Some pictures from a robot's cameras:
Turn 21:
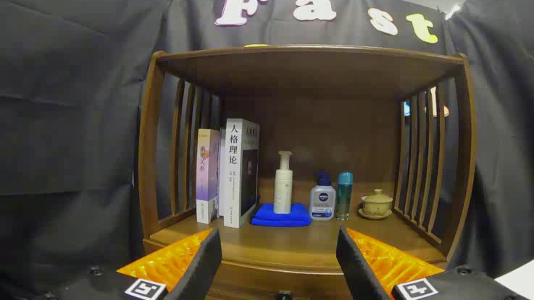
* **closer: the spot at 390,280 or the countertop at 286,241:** The spot at 390,280.
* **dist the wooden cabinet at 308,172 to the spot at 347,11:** 121.6 centimeters.
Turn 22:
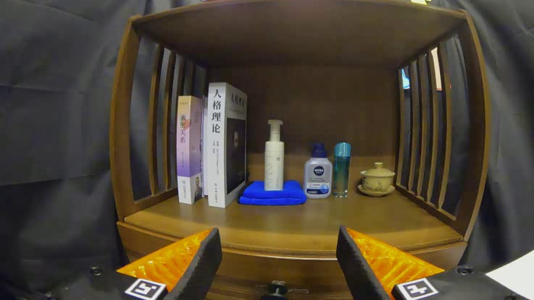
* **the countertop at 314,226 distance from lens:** 36.4 centimeters.
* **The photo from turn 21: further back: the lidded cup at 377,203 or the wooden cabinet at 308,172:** The wooden cabinet.
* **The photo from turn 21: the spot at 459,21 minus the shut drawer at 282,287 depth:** 62.5 centimeters.
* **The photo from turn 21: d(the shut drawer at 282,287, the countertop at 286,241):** 12.7 centimeters.
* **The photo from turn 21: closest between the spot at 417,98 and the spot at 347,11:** The spot at 417,98.
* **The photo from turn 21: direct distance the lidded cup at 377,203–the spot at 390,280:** 51.8 centimeters.
